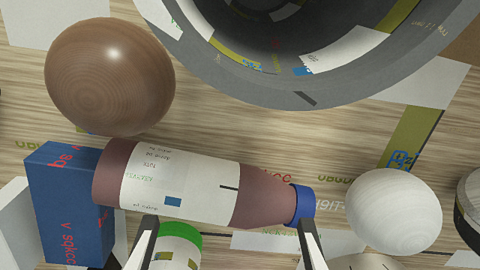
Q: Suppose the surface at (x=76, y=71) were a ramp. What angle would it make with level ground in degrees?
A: 23 deg
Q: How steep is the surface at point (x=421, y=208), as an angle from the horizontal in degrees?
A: 49 deg
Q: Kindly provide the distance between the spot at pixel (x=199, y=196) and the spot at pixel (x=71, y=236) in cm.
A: 10.9 cm
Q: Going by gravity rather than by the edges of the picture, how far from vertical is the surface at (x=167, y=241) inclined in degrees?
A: 0 deg
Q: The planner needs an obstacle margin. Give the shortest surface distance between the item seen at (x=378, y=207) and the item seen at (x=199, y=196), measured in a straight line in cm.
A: 2.5 cm
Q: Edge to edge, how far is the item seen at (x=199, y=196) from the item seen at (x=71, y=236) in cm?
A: 0.4 cm
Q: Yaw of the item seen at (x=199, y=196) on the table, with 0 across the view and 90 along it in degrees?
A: 16 deg
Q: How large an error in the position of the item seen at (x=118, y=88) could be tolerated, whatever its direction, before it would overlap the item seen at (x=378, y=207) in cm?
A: 13.1 cm
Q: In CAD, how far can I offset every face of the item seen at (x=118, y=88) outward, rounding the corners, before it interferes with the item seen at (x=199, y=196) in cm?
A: 1.3 cm
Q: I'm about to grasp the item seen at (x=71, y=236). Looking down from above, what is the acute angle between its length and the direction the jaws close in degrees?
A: 80 deg
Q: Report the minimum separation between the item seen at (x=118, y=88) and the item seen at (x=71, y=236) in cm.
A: 3.5 cm
